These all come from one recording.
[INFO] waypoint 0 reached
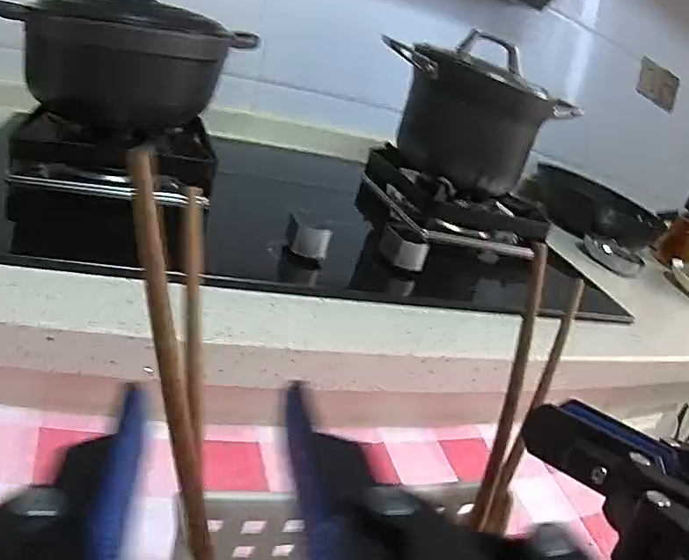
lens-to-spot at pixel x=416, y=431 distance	19.2 inches
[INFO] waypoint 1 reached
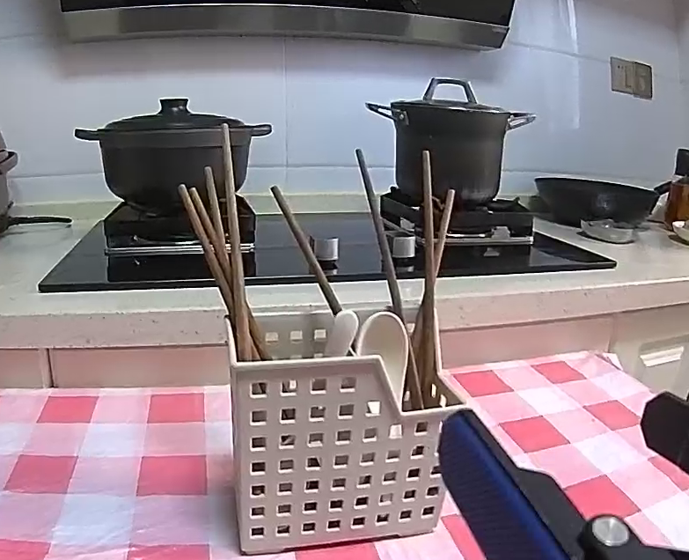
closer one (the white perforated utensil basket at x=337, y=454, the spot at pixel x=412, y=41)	the white perforated utensil basket at x=337, y=454
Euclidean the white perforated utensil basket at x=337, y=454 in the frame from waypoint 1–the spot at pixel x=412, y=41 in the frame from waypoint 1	39.9 inches
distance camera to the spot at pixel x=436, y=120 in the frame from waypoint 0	26.1 inches
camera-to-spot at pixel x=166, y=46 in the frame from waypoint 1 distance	38.9 inches
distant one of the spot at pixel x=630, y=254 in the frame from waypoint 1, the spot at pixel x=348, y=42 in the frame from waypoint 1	the spot at pixel x=348, y=42 in the frame from waypoint 1
